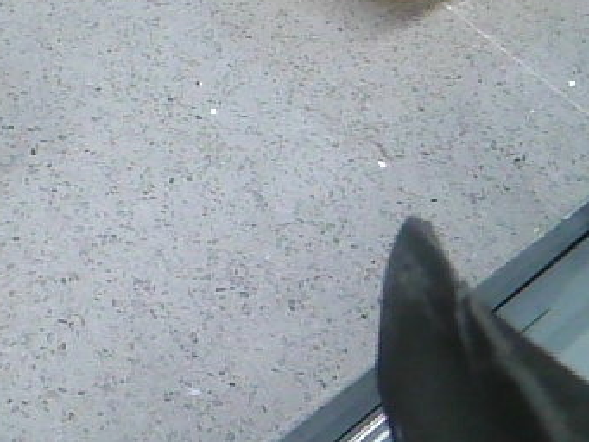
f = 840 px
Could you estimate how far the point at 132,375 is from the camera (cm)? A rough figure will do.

31

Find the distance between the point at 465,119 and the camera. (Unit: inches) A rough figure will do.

16

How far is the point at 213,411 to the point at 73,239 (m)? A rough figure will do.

0.09

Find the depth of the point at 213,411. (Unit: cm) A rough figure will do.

31

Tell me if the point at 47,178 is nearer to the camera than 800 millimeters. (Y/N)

Y

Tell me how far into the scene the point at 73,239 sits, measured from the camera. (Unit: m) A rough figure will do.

0.34

